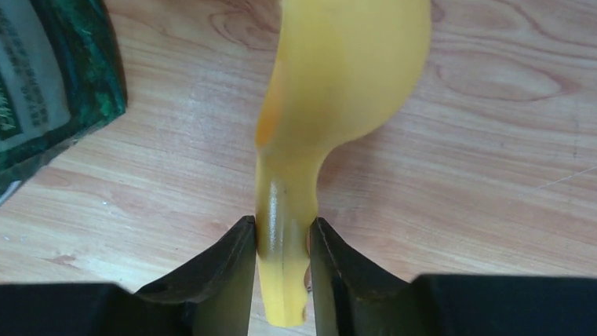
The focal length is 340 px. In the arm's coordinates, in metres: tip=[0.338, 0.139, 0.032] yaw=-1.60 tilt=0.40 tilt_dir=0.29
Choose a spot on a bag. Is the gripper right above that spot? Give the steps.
Bag: at (39, 93)
Spot straight below the gripper: (268, 226)
Offset right in the picture ≈ -0.068 m
Offset up in the picture ≈ 0.063 m
Picture right, in the arm's axes = (cos(yaw), sin(yaw)) = (cos(-1.60), sin(-1.60)) = (-0.029, -1.000)
Picture up, in the arm's axes = (-sin(yaw), cos(yaw)) = (1.000, -0.029)
Move = offset right × picture right + offset up × picture up = -0.068 × (-0.029, -1.000) + 0.063 × (1.000, -0.029) = (0.065, 0.066) m
Goal = tip + move = (0.338, 0.139) + (0.065, 0.066) = (0.403, 0.205) m
Length of the move = √(0.065² + 0.066²) = 0.093 m
Lined up (within 0.02 m)? 0.093 ≥ 0.02, so no
